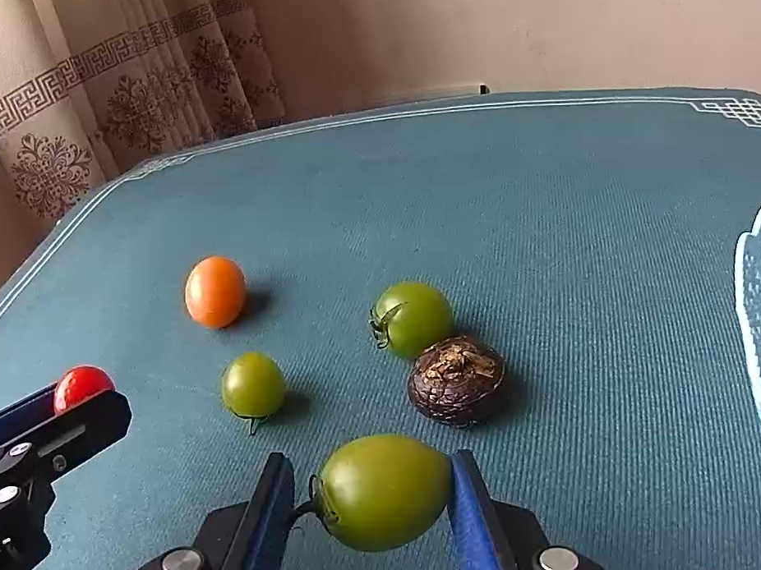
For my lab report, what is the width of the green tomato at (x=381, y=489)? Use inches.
Looks like 1.1 inches.
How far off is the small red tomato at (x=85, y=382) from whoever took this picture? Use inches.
Roughly 6.4 inches.
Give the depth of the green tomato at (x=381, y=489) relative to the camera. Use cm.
That's 10.4 centimetres.
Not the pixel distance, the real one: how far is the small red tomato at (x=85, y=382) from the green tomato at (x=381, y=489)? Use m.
Close to 0.122 metres.
